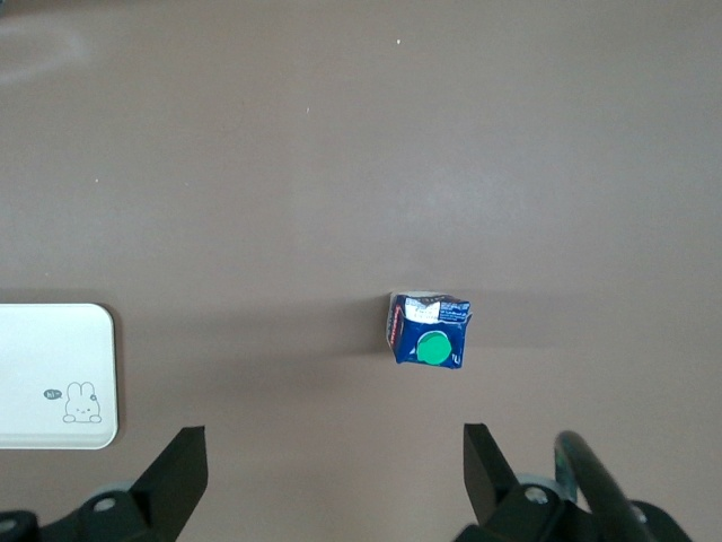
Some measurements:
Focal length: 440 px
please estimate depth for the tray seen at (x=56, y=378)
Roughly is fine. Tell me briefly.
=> From the viewpoint of this photo, the tray seen at (x=56, y=378) is 0.65m away.
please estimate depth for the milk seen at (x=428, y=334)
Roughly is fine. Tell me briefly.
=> From the viewpoint of this photo, the milk seen at (x=428, y=334) is 0.43m away.
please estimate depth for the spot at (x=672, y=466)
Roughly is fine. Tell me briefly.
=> From the viewpoint of this photo, the spot at (x=672, y=466) is 0.63m away.
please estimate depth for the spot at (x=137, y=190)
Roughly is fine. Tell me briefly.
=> From the viewpoint of this photo, the spot at (x=137, y=190) is 0.63m away.
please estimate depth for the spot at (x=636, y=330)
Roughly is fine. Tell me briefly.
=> From the viewpoint of this photo, the spot at (x=636, y=330) is 0.62m away.
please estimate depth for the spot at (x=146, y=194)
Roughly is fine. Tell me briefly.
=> From the viewpoint of this photo, the spot at (x=146, y=194) is 0.63m away.
